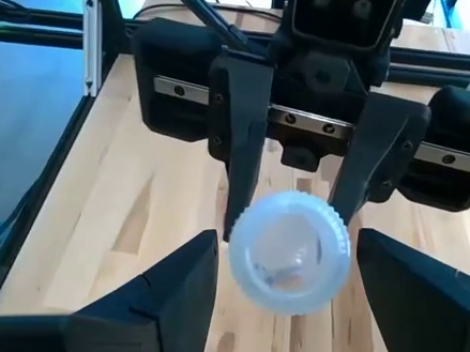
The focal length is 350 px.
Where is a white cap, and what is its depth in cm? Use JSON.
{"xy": [290, 245], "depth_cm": 9.4}
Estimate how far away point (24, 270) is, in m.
0.380
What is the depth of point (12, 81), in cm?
164.9
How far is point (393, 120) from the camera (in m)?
0.151
